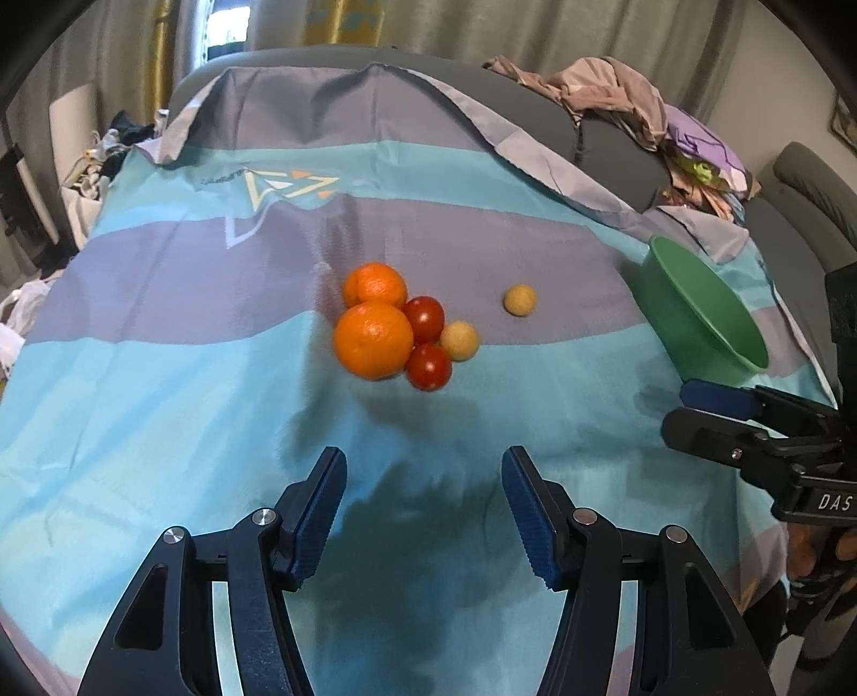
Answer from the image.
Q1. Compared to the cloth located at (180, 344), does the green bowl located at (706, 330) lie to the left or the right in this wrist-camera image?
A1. right

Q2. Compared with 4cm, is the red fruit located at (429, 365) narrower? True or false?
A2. true

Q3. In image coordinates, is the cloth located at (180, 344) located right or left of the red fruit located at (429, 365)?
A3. left

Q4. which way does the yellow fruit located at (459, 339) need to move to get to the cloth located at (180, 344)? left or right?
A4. left

